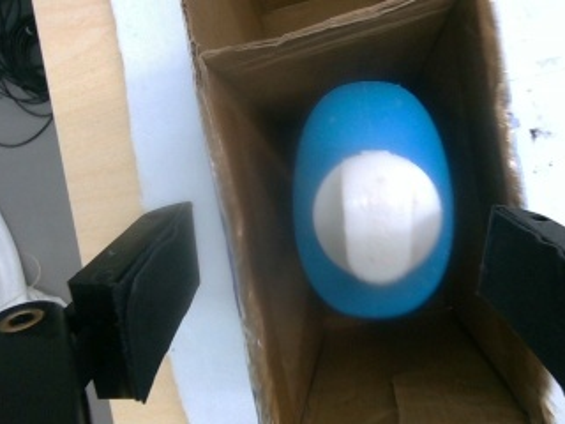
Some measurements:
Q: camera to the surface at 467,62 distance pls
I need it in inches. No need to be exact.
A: 5 inches
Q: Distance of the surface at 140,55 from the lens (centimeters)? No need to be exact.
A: 32 centimeters
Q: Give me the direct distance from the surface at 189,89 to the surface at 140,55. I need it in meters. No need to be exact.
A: 0.05 meters
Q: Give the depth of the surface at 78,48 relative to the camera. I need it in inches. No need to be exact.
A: 13 inches
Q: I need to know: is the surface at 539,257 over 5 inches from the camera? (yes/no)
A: no
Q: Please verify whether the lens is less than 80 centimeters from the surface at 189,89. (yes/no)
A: yes
